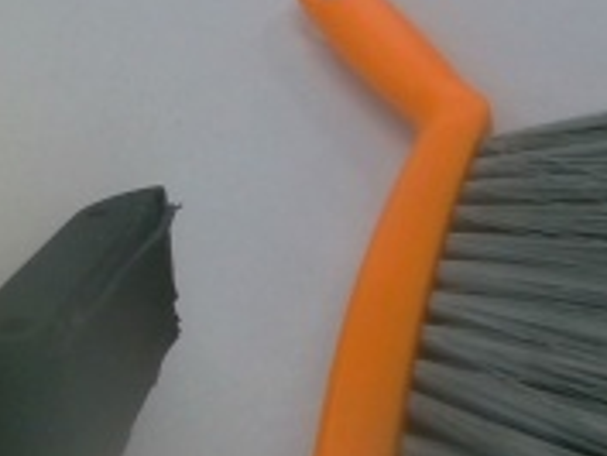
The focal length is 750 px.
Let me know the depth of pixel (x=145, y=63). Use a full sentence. Pixel (x=145, y=63) has a depth from the camera of 26.2 centimeters.
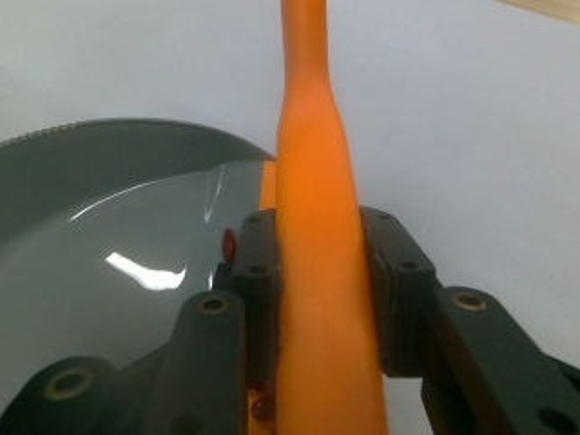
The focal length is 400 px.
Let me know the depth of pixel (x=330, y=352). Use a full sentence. Pixel (x=330, y=352) has a depth from the camera of 7.6 centimeters.
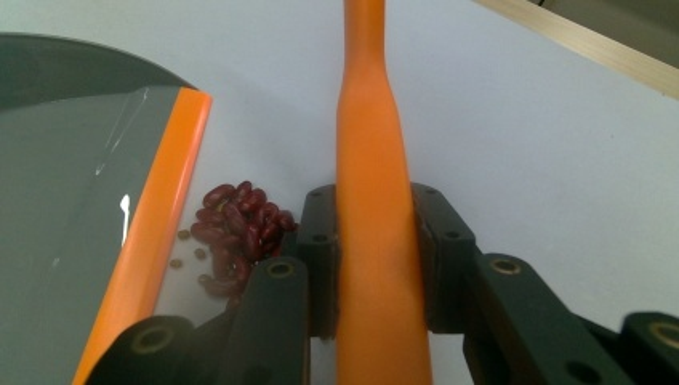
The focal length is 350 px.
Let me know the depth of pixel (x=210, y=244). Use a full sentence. Pixel (x=210, y=244) has a depth from the camera of 15.0 centimeters.
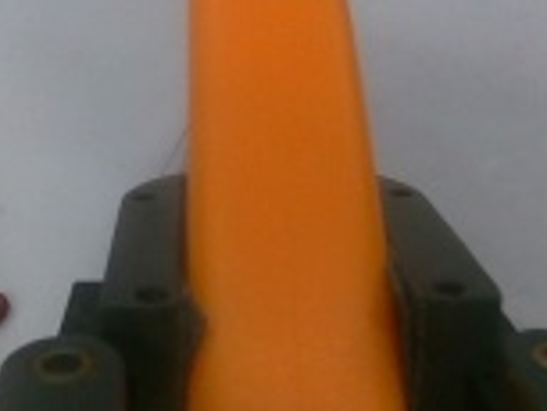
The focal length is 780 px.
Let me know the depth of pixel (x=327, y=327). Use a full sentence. Pixel (x=327, y=327) has a depth from the camera of 8.1 centimeters.
